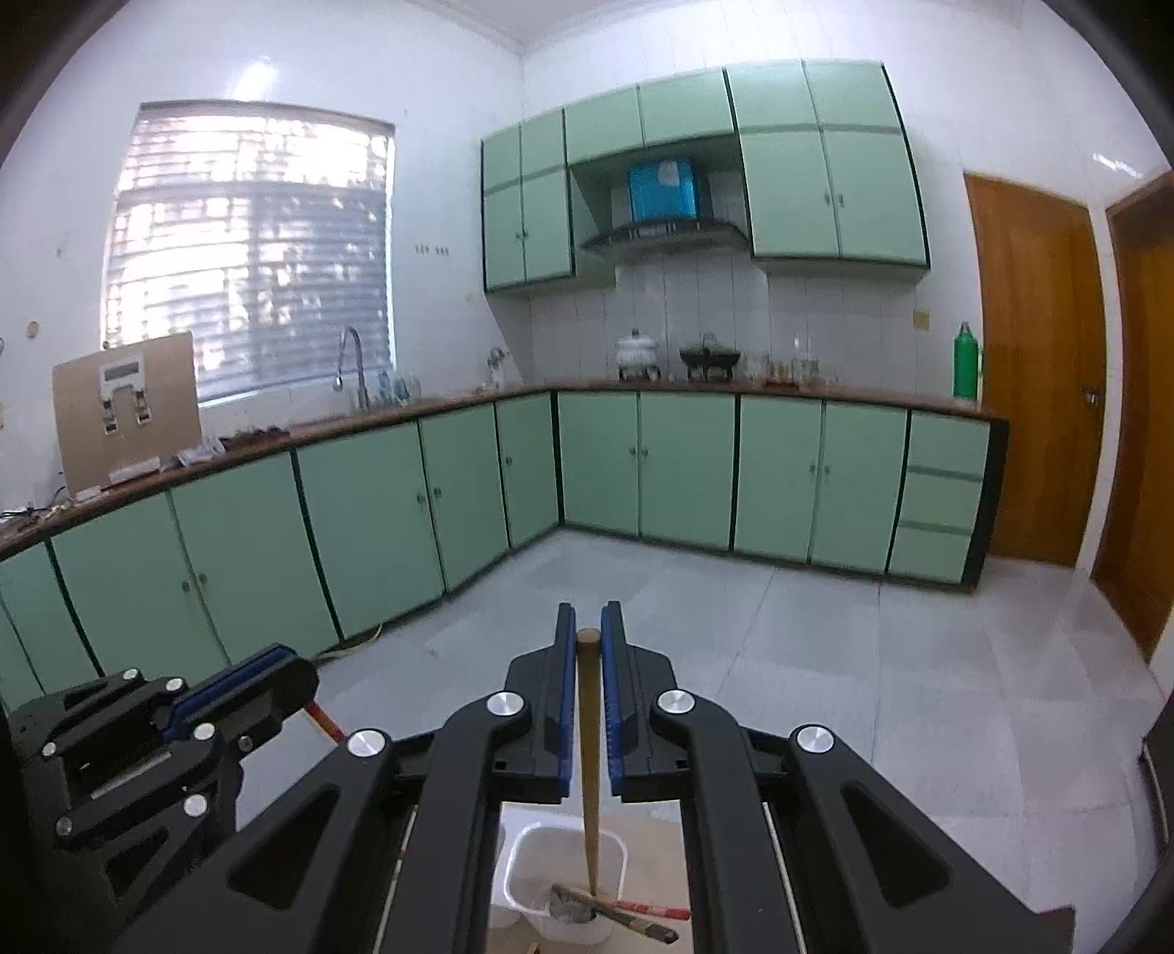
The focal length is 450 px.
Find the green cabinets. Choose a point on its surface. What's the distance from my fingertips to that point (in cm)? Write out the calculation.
Where the fingertips would meet: pixel (591, 624), depth: about 12.9 cm
Green cabinets: pixel (661, 470), depth: about 205.3 cm
Ahead = object depth - fingertip depth = 205.3 - 12.9 = 192.4 cm
Right of the fingertips: about 34.0 cm
Down from the fingertips: about -17.1 cm
Straight-line distance = sqrt(ahead^2 + right^2 + down^2) = sqrt(192.4^2 + 34.0^2 + (-17.1)^2) = 196.1 cm
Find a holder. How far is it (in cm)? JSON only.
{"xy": [566, 881], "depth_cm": 22.3}
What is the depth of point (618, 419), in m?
2.094
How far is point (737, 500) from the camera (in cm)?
189.5
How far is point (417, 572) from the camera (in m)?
1.604
